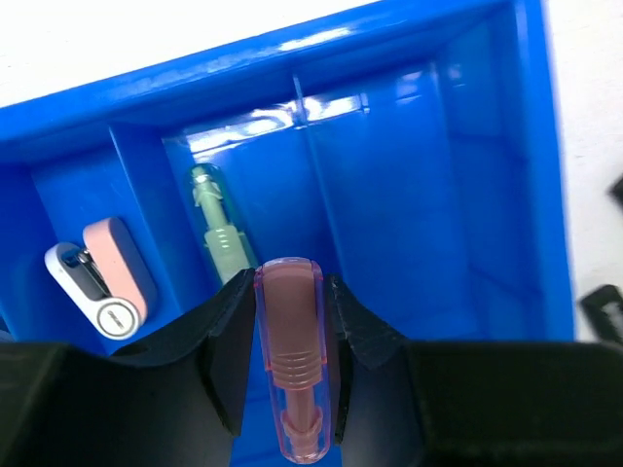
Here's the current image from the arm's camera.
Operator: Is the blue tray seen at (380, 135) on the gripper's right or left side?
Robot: right
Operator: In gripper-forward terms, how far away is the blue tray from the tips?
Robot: 10.4 cm
